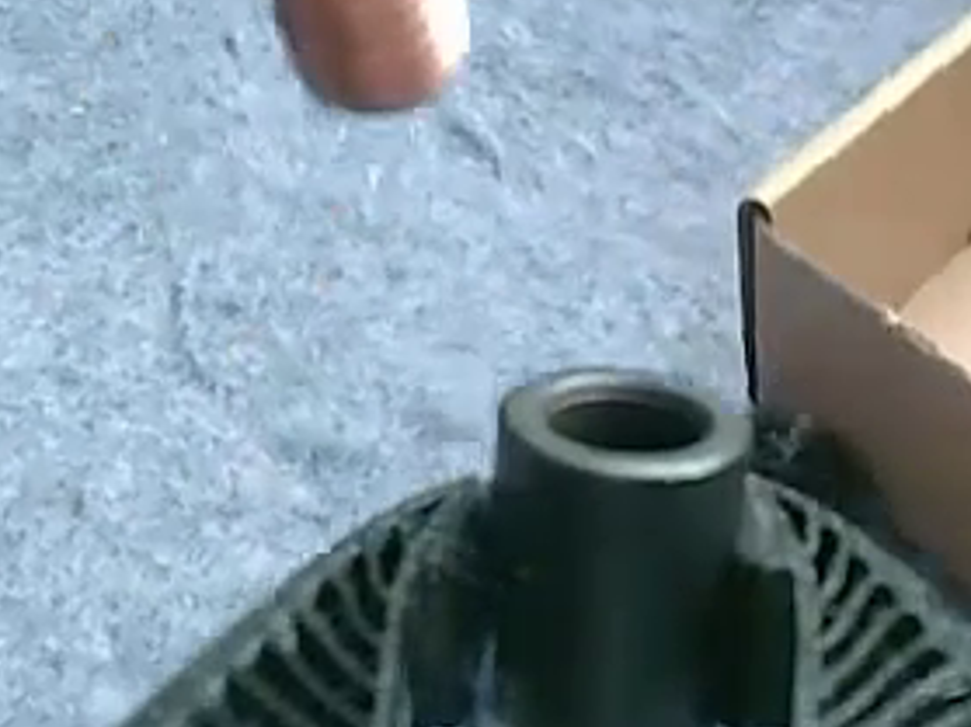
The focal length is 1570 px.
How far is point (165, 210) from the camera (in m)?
0.305
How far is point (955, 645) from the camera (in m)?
0.103
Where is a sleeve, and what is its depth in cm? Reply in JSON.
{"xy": [603, 690], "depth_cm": 11.6}
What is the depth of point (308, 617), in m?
0.104
